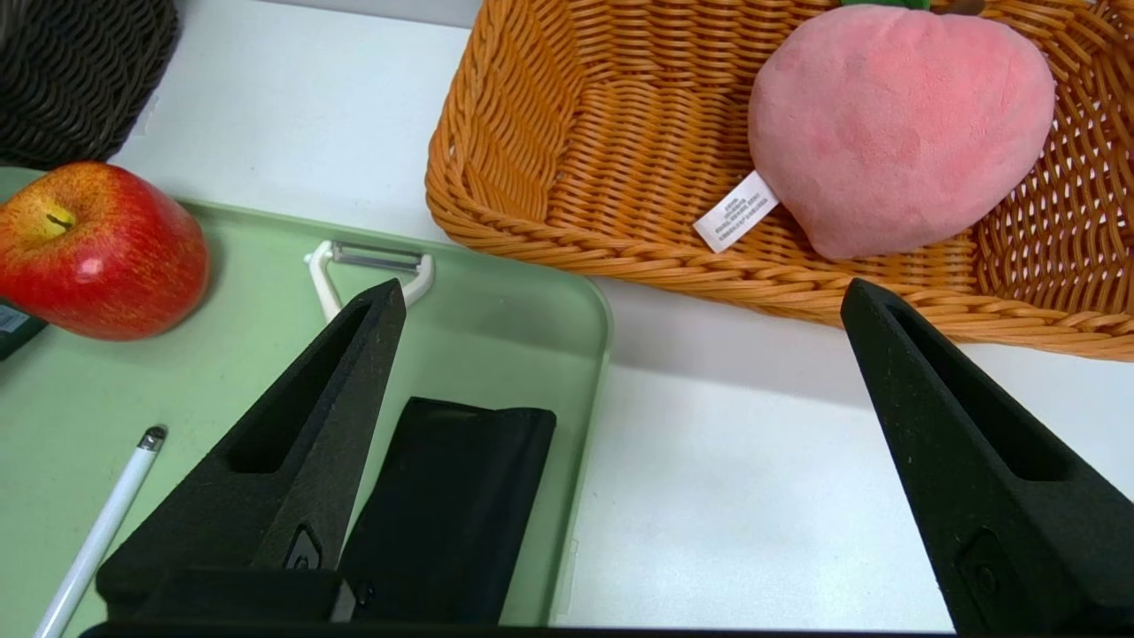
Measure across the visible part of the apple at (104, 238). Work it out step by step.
Actual span ~ 7.9 cm
Endpoints: (104, 164), (104, 338)
Apparent span = 338 - 164 = 174 px
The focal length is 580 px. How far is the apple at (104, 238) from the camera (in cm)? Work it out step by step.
Depth = focal length * actual span / apparent span = 580 * 7.9 / 174 = 26.3 cm
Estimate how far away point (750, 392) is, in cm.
29.8
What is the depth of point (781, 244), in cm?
30.3
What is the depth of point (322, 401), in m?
0.089
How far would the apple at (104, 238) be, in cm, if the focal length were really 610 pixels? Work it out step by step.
Depth = focal length * actual span / apparent span = 610 * 7.9 / 174 = 27.7 cm
